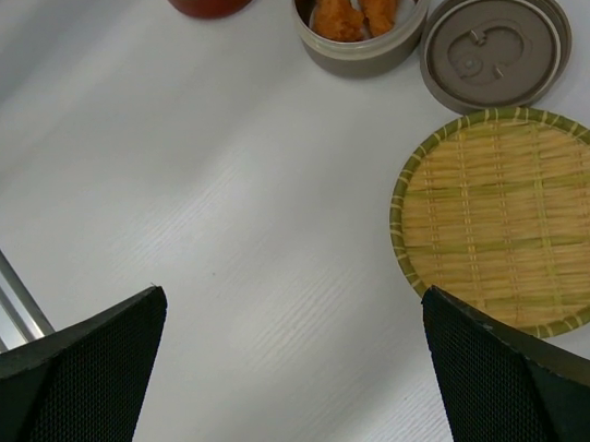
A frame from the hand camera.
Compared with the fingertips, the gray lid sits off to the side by 171 millimeters right.
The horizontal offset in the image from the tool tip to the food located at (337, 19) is 35 millimeters right.
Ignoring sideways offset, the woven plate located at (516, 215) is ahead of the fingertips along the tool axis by 145 millimeters.
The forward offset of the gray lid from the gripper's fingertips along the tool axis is 283 millimeters.
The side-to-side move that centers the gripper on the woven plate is 171 millimeters right.
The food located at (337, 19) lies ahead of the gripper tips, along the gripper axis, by 292 millimeters.
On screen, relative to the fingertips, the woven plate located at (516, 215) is higher.
